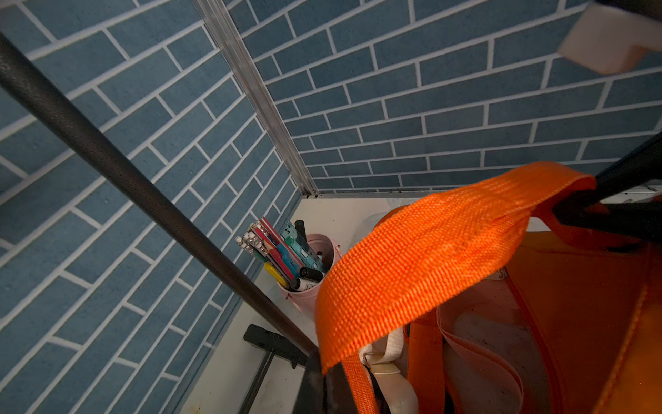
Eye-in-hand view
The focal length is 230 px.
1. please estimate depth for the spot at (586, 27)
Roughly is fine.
Roughly 10 centimetres.
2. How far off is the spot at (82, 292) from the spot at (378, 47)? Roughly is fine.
Looks like 52 centimetres.
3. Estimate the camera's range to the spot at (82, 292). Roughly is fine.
The depth is 30 centimetres.
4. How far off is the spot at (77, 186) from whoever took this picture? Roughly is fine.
I'd estimate 29 centimetres.
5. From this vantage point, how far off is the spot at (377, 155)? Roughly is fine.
Approximately 50 centimetres.
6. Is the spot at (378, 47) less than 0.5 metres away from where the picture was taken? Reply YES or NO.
YES
